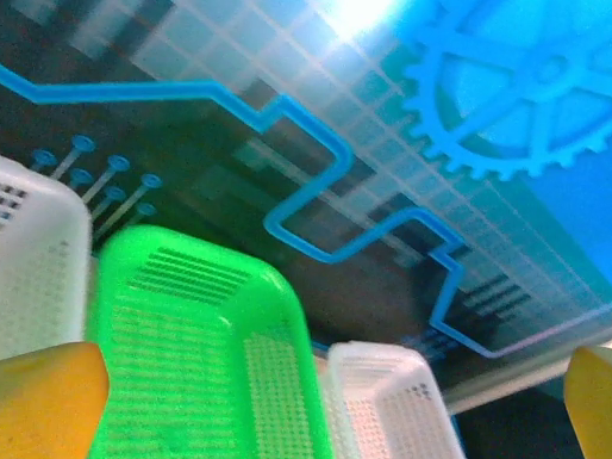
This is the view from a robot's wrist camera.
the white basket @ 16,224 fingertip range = 425 millimeters
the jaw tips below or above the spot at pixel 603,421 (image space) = above
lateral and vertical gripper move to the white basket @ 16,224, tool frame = 286 millimeters to the left and 134 millimeters down
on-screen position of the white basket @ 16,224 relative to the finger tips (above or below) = above
